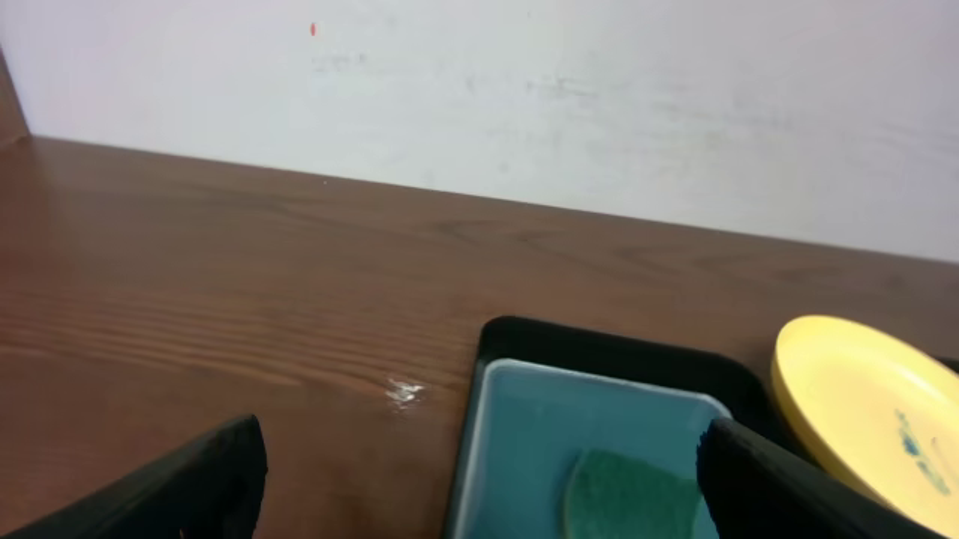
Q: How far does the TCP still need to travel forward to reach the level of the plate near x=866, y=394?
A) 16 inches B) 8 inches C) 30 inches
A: B
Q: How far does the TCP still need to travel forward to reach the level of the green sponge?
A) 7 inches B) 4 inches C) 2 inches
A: B
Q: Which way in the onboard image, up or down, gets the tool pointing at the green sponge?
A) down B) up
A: A
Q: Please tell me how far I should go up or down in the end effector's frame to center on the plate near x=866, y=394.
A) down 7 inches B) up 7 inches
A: A
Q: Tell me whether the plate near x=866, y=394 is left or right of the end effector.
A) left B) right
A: B
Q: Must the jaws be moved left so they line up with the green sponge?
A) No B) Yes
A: A
